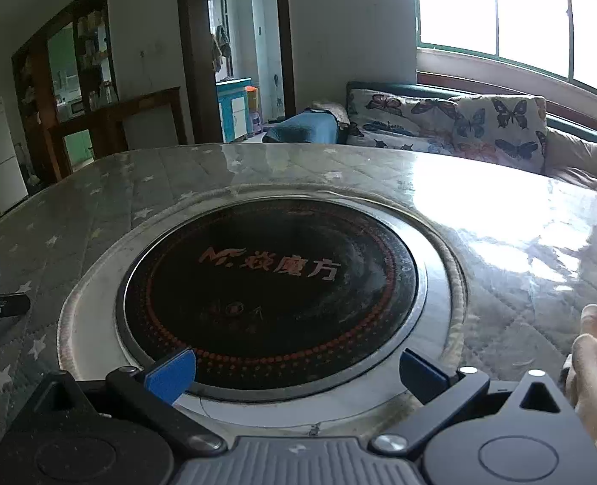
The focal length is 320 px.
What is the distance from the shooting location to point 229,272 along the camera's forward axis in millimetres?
240

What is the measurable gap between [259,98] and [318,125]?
2.97 m

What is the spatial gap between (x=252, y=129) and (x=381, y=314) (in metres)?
3.85

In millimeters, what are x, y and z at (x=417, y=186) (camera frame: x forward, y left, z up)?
(362, -143, 70)

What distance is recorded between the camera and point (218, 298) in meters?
0.22

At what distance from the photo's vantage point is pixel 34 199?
0.50 metres

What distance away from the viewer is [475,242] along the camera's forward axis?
0.25m

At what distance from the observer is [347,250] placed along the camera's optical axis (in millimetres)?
258

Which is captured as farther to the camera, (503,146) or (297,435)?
(503,146)

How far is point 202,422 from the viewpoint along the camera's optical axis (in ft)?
0.44

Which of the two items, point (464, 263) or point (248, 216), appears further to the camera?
point (248, 216)

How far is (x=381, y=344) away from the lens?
0.17 metres

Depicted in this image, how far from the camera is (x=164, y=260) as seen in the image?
0.857 ft

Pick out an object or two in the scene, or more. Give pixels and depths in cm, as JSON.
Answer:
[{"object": "round black cooktop", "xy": [272, 294], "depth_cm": 21.6}]

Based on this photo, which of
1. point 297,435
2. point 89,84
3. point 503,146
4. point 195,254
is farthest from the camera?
point 89,84

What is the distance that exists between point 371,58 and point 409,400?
204.5 cm

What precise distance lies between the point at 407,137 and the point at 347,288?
1547 mm

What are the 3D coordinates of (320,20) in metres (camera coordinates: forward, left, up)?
(1.667, -0.141, 1.438)
